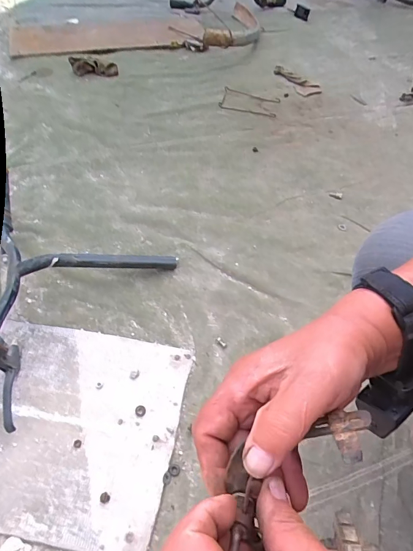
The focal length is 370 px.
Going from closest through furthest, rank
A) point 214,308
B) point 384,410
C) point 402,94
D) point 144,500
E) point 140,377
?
point 384,410 → point 144,500 → point 140,377 → point 214,308 → point 402,94

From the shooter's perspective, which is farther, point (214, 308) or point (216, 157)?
point (216, 157)

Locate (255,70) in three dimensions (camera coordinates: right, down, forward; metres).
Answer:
(0.163, -0.674, 1.208)

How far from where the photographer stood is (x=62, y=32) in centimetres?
126.1

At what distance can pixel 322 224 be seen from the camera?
0.815 m

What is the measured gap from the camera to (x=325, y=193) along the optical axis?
0.895 m

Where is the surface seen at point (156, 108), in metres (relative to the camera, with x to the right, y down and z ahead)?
(-0.148, -0.496, 1.089)

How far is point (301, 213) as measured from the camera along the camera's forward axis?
33.18 inches

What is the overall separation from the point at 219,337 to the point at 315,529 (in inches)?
11.98

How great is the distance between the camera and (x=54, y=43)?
1300 mm

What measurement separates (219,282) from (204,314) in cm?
7.8

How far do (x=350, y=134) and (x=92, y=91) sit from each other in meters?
0.769

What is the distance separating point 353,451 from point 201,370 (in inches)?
16.83

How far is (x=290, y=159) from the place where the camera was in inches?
38.16

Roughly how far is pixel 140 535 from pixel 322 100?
1.188m

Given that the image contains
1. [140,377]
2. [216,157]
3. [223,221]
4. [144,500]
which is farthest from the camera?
[216,157]

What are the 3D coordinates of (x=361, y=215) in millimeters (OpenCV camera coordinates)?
(360, -139, 850)

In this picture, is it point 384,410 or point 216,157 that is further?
point 216,157

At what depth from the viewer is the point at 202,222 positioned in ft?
2.696

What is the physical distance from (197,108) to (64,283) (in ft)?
2.263

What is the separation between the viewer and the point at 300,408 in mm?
191

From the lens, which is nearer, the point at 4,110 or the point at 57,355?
the point at 57,355

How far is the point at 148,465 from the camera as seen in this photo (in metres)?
0.521
